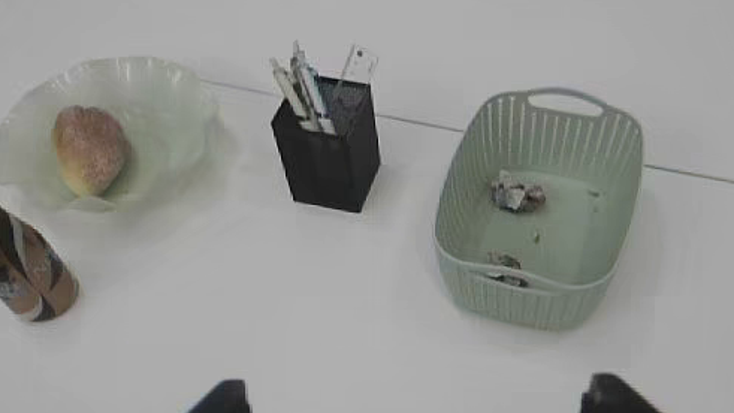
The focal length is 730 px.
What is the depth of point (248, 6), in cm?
94.3
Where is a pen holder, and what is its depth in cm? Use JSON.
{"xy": [331, 168], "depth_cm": 67.7}
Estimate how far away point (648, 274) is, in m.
0.660
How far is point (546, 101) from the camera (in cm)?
80.3
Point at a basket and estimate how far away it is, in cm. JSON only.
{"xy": [583, 159], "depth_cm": 71.3}
